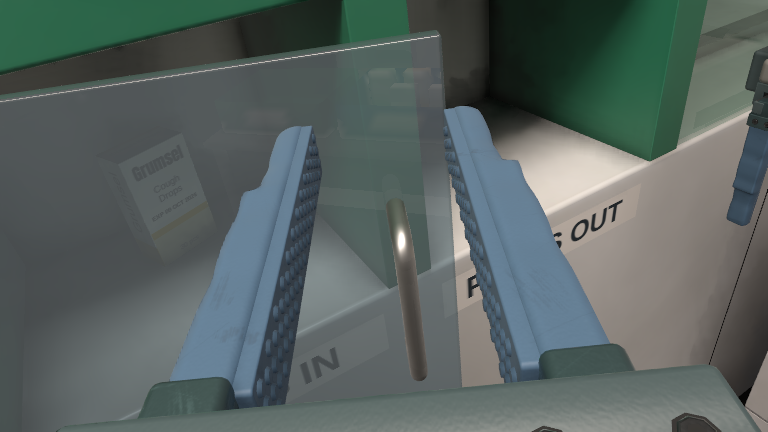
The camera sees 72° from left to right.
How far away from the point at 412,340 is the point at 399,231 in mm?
65

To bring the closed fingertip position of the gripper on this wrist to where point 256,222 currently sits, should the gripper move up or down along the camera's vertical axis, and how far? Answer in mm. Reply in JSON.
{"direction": "down", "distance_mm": 25}

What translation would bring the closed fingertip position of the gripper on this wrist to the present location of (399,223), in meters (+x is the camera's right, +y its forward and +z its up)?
(0.009, 0.089, -0.027)

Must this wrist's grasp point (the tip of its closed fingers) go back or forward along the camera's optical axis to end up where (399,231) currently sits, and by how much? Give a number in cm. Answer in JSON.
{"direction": "forward", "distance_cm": 8.6}

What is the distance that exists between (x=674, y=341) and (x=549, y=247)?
98.9cm

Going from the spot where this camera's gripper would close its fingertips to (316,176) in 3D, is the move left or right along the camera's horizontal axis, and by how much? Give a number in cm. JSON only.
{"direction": "left", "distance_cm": 1.9}

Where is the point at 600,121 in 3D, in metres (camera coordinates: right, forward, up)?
(0.280, 0.681, 0.122)

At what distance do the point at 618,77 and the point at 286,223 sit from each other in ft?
2.035

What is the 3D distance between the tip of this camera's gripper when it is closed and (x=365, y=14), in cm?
23.6

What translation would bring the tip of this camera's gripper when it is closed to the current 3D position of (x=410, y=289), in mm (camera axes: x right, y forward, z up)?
(14, 92, -60)

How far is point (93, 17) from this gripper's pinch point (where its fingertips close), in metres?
0.220

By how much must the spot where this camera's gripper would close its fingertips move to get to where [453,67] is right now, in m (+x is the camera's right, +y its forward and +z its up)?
(0.107, 0.635, 0.202)

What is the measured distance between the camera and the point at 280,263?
0.347 feet

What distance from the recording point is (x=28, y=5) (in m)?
0.275

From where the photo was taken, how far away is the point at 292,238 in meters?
0.117

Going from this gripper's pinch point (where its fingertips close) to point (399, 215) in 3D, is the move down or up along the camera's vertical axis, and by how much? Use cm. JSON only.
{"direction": "down", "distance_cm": 2.3}

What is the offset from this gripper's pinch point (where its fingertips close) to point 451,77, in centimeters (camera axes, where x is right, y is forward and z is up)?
(10.5, 64.1, 18.9)

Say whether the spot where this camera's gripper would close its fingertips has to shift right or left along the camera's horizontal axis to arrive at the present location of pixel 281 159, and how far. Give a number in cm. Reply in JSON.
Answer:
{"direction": "left", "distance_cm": 2.7}

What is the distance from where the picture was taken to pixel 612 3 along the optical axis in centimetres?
60.2

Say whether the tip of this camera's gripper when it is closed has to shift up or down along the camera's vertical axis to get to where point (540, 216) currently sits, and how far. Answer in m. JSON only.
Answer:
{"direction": "down", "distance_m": 0.024}
